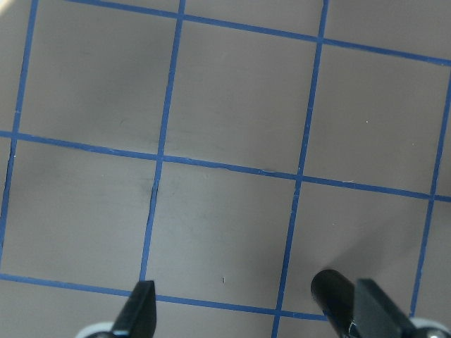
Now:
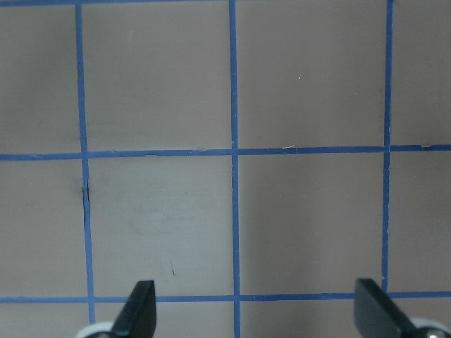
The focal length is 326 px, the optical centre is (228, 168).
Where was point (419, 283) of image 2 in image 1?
[441, 321]
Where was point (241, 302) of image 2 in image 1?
[281, 317]
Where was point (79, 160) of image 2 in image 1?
[154, 161]
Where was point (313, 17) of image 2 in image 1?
[387, 71]
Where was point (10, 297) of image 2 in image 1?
[59, 282]
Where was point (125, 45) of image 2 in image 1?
[217, 64]
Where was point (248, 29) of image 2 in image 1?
[329, 71]
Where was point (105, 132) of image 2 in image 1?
[183, 139]
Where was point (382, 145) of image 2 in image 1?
[428, 193]
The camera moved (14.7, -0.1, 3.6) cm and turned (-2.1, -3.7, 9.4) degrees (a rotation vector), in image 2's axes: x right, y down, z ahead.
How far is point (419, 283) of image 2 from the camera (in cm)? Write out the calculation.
Match in image 1: (441, 321)
Lens distortion: small
Corrected for the turn = (441, 321) rotated by (2.1, 3.7, -9.4) degrees = (491, 274)
Parallax in x = 491 − 419 = 72 px
Pixels from centre = 491 − 228 = 263 px
Depth = (focal length × move right − pixels from centre × move ahead) / parallax = (326 × 14.7 − 263 × 3.6) / 72 = (4792.2 − 946.8) / 72 = 3845.4 / 72 = 53.4 cm
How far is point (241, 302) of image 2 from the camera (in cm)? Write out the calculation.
Match in image 1: (281, 317)
Lens distortion: small
Corrected for the turn = (281, 317) rotated by (2.1, 3.7, -9.4) degrees = (325, 293)
Parallax in x = 325 − 241 = 84 px
Pixels from centre = 325 − 228 = 97 px
Depth = (focal length × move right − pixels from centre × move ahead) / parallax = (326 × 14.7 − 97 × 3.6) / 84 = (4792.2 − 349.2) / 84 = 4443 / 84 = 52.9 cm
